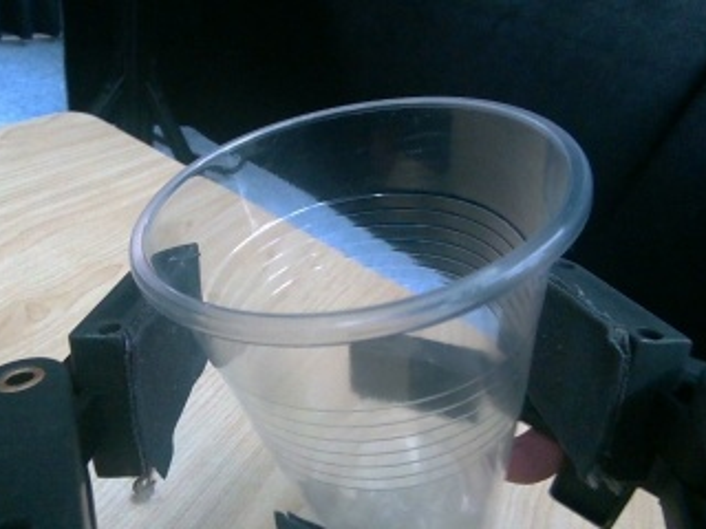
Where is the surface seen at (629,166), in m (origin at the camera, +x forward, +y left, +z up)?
(0.877, -0.478, 0.171)

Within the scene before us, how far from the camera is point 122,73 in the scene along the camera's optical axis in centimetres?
118.5

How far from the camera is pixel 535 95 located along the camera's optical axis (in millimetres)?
912

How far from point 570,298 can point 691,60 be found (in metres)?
0.914

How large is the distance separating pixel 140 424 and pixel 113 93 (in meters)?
1.342

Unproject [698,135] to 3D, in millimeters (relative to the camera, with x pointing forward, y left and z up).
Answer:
(817, -549, 207)

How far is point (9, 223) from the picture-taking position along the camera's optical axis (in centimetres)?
28.3

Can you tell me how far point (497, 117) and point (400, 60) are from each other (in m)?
1.000

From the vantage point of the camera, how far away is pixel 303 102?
114.8 cm

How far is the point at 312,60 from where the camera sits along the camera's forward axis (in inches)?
43.15

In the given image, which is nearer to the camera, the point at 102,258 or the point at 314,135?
the point at 314,135

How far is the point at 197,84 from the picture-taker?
4.187ft

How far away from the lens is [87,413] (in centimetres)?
6.5

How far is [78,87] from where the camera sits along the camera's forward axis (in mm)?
1159

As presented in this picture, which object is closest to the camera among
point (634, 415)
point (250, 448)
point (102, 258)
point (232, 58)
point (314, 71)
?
point (634, 415)

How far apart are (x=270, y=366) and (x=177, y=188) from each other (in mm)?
44

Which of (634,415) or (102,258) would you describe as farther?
(102,258)
